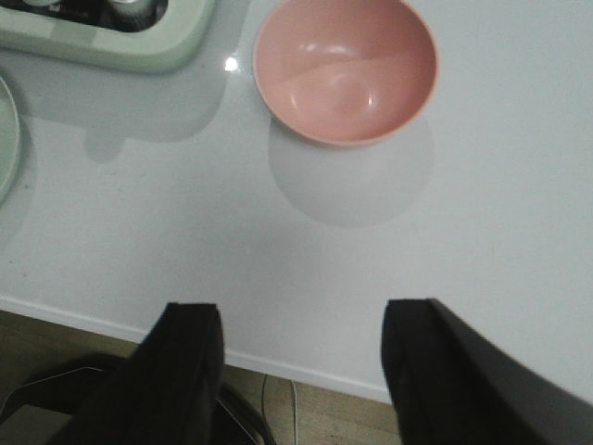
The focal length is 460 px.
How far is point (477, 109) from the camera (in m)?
0.389
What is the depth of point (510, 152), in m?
0.380
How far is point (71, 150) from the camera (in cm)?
36.9
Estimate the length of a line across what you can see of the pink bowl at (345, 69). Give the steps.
Actual size ≈ 13.1 cm
Edge pixels: (254, 72), (435, 72)
Apparent size = 435 - 254 = 181 px
